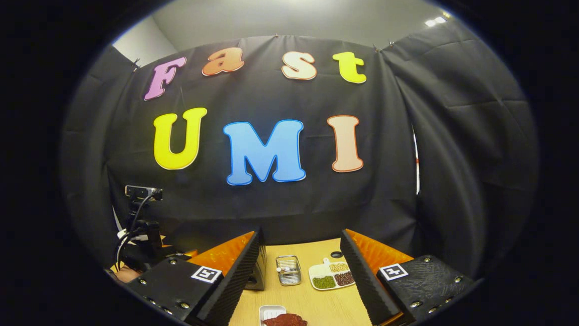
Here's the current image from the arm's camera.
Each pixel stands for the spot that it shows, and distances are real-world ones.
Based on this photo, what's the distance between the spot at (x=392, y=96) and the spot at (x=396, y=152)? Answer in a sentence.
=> I'd say 357 mm.
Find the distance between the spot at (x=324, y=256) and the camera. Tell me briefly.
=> About 525 mm.
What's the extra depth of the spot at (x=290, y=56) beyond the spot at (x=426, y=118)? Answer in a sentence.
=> The gap is 166 mm.
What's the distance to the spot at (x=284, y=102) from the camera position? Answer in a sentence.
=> Its depth is about 678 mm.
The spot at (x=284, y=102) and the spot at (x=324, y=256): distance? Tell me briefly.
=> Just about 765 mm.
